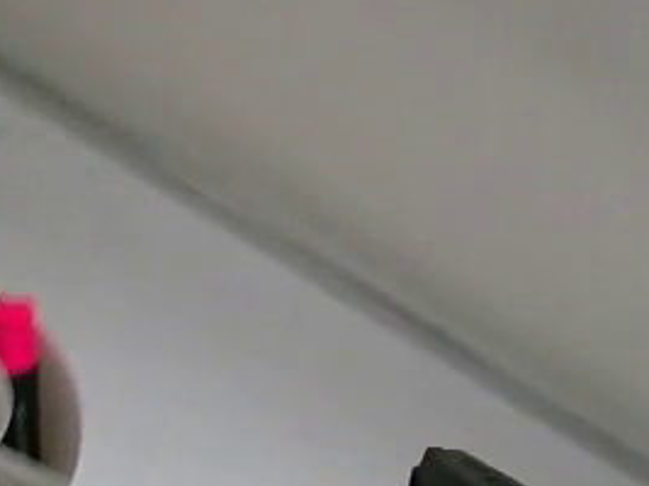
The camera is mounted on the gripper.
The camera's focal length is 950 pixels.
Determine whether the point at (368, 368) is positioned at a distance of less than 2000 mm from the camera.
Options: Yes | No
Yes
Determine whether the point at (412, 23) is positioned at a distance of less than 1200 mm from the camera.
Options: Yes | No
Yes
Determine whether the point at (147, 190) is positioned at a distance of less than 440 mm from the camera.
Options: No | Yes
No
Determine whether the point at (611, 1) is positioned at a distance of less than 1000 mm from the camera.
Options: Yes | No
Yes
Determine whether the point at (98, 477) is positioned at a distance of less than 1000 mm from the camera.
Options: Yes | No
Yes
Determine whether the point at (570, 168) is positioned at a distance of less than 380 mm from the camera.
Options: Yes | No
No
